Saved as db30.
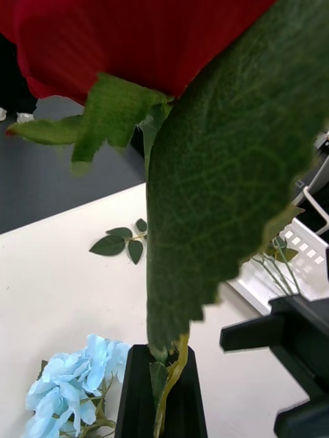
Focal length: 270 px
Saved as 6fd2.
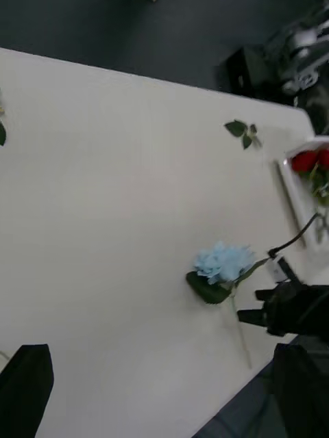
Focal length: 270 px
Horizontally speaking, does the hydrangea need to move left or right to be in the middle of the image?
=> left
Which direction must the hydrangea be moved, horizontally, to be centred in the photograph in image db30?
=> right
